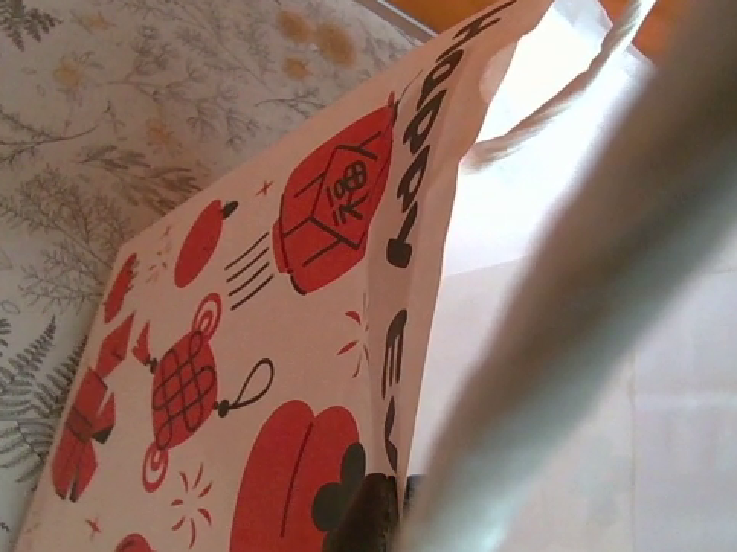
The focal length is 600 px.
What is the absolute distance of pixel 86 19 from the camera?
0.37m

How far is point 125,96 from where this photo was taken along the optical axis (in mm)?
372

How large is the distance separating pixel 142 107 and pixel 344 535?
0.36 metres

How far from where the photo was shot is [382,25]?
542 mm

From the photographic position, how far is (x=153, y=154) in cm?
37.2

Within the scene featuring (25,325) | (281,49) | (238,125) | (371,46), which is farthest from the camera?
(371,46)

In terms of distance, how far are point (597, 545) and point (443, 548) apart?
0.427 ft

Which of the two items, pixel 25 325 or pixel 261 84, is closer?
pixel 25 325

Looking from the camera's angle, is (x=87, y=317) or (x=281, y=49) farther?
(x=281, y=49)

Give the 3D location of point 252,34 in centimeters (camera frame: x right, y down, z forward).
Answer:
(-8.6, -17.9, 44.8)

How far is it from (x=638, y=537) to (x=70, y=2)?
40.9 cm

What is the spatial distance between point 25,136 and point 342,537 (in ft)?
1.10

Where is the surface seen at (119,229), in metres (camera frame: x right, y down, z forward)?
(-0.143, -0.027, 0.346)

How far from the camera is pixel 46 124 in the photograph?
339 millimetres

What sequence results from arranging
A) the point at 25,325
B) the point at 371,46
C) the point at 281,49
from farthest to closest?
1. the point at 371,46
2. the point at 281,49
3. the point at 25,325

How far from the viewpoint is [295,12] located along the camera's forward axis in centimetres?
48.1

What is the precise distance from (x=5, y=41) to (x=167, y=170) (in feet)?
0.35

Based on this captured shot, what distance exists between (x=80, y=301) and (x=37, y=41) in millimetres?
155

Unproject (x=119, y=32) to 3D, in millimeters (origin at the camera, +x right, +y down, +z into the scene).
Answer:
(-157, -154, 384)

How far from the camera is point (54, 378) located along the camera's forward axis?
303mm

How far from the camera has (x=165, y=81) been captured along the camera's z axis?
1.287ft

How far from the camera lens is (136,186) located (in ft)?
1.18
